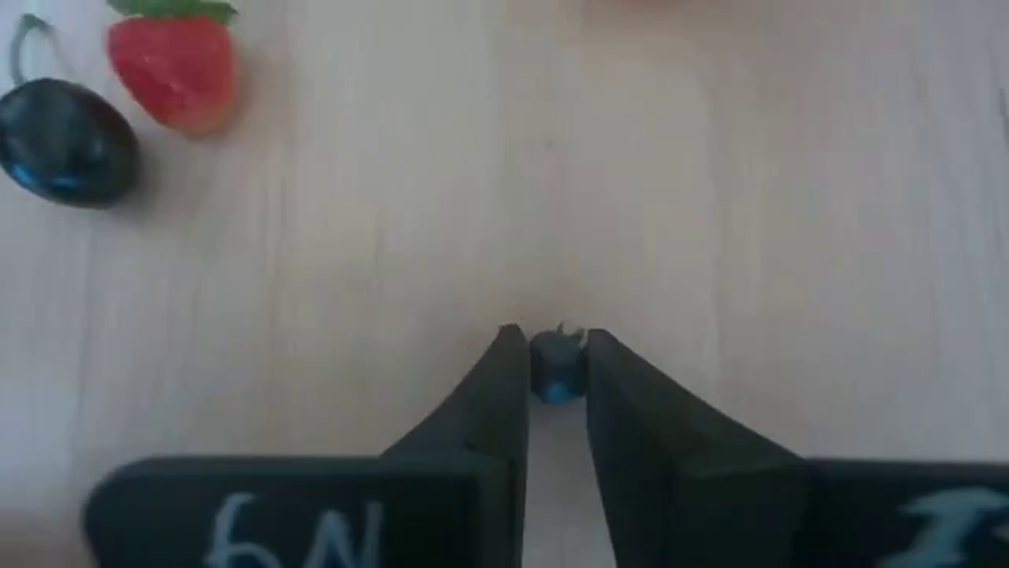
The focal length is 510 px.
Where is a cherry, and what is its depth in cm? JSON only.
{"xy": [63, 142], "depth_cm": 10.0}
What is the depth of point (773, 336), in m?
0.11
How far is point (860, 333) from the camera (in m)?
0.11
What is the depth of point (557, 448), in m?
0.11
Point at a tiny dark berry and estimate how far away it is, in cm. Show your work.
Position in the image: (555, 374)
Endpoints: (558, 327), (558, 403)
Apparent size = 403 - 327 = 76 px
Physical size ≈ 1.6 cm
Distance = focal length * physical size / apparent size = 510 * 1.6 / 76 = 10.7 cm
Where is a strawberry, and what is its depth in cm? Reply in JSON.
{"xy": [174, 63], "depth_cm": 10.6}
